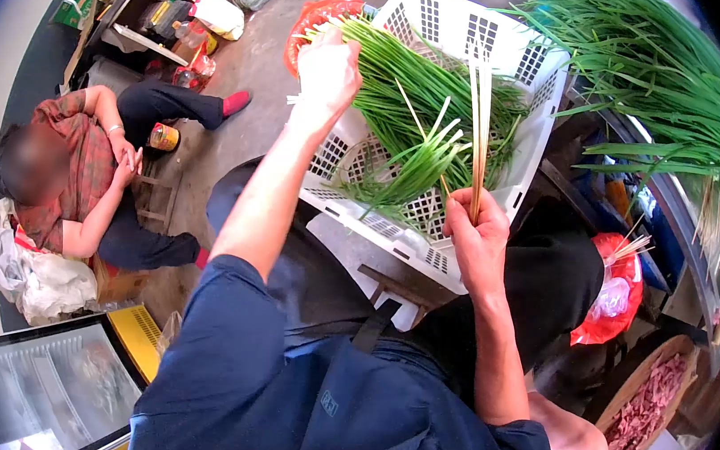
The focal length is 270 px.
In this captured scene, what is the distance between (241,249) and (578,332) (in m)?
0.697

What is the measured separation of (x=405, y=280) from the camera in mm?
769

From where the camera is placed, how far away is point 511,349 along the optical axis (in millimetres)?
267

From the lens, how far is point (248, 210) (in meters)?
0.285

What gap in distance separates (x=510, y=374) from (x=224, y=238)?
15.04 inches

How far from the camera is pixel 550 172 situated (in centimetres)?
55.6

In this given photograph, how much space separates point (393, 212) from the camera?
53.5 centimetres

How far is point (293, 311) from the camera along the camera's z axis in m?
0.384

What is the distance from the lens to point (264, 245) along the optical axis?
11.72 inches

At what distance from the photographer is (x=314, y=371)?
0.835 ft

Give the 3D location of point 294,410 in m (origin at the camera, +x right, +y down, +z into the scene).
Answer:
(-0.052, 0.151, 0.181)

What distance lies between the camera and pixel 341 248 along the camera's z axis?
2.760ft

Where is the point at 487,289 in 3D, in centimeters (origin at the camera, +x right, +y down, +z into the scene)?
(13.7, 6.7, 26.4)

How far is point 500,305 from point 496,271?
40 mm

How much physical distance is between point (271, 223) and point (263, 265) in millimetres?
51

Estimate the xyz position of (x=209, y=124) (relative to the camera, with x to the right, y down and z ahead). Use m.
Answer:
(-0.560, -0.386, 0.867)

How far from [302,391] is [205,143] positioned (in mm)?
1071
